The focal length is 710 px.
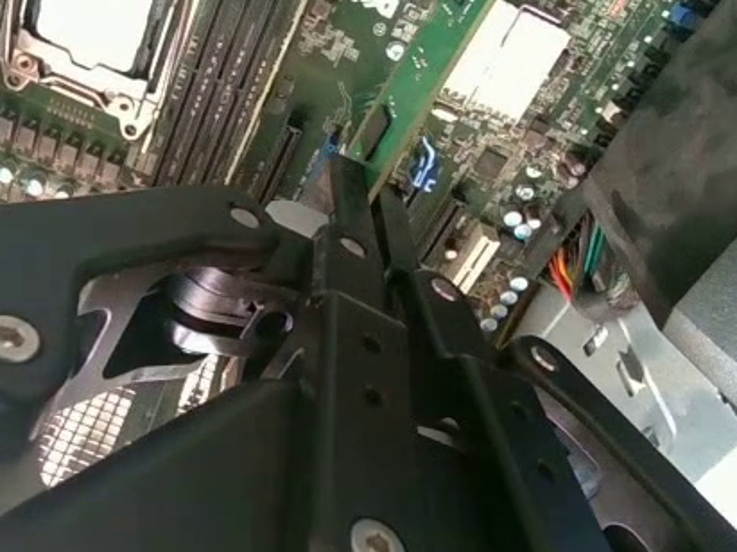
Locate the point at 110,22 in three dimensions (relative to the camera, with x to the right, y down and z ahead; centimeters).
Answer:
(-10.7, -10.5, 28.1)

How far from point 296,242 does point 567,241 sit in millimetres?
218

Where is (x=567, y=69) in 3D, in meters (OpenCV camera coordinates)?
(0.083, -0.087, 0.300)

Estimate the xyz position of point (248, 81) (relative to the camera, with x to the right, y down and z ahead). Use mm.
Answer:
(-52, -84, 298)

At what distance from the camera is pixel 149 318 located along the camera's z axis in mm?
109

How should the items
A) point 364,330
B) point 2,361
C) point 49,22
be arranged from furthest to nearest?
1. point 49,22
2. point 364,330
3. point 2,361

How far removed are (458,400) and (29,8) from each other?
10.55 inches

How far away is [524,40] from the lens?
284 mm

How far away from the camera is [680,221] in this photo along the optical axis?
23.4cm

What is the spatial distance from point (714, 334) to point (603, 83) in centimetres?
13.2

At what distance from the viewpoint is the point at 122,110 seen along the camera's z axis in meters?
0.302

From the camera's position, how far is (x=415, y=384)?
4.58 inches

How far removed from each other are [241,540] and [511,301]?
0.296 m

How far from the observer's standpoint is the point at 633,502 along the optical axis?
10.7cm

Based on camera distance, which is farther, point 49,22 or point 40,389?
point 49,22

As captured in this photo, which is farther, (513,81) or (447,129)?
(447,129)

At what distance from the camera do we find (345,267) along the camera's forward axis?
11.8cm

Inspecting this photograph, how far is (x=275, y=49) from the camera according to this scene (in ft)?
0.956

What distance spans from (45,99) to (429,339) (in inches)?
10.25

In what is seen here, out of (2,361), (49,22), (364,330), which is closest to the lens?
(2,361)

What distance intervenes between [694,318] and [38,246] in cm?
19.2

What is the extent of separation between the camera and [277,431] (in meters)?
0.084

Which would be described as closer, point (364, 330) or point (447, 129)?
point (364, 330)
